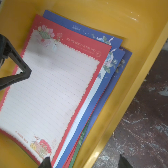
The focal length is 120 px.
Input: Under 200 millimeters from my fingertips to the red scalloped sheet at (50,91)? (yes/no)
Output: Yes.
